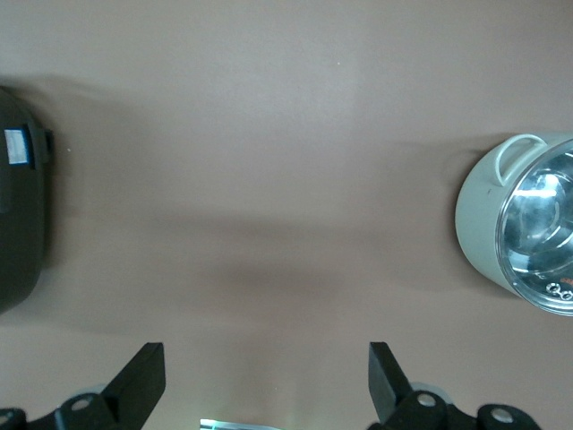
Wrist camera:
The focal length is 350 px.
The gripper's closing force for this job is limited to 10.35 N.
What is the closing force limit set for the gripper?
10.35 N

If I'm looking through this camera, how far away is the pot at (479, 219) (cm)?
48.8 centimeters

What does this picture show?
It shows a plain beige-grey surface with a dark rounded object at the left, a pale pot with a shiny see-through top at the right, and two black gripper fingers at the bottom.

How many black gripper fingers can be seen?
There are two black gripper fingers.

